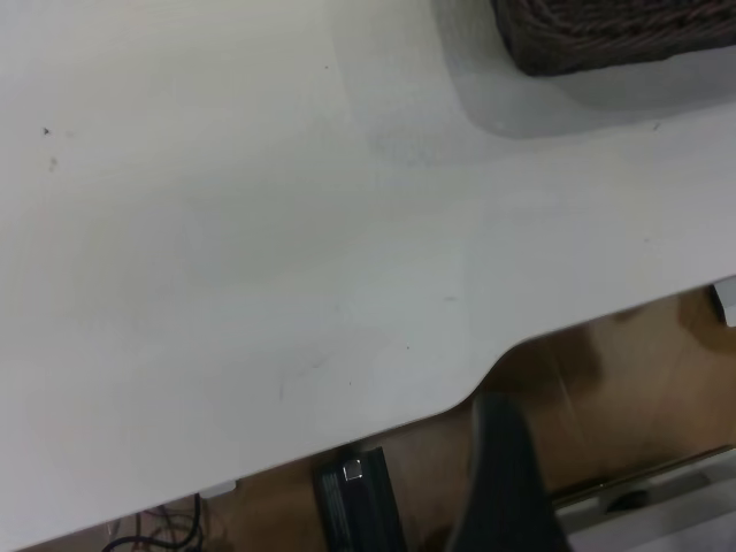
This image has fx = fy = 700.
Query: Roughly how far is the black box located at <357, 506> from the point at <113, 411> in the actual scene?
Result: 791 mm
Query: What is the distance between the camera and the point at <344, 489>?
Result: 1127 mm
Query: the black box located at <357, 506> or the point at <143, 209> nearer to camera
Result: The point at <143, 209>
